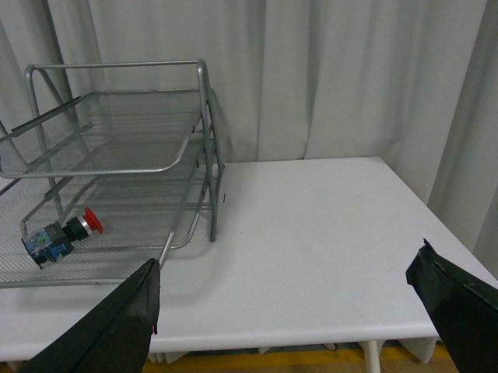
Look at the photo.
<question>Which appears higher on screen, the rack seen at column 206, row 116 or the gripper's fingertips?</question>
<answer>The rack seen at column 206, row 116</answer>
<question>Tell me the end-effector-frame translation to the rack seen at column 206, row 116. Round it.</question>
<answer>Left 0.08 metres, down 0.08 metres and forward 0.42 metres</answer>
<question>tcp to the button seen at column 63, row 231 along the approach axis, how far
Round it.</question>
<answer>0.21 metres</answer>
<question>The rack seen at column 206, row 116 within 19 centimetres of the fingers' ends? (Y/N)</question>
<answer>N</answer>
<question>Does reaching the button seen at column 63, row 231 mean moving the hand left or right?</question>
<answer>Left</answer>
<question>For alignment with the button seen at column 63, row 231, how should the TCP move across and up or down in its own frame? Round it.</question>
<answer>Left 0.22 metres and down 0.15 metres</answer>
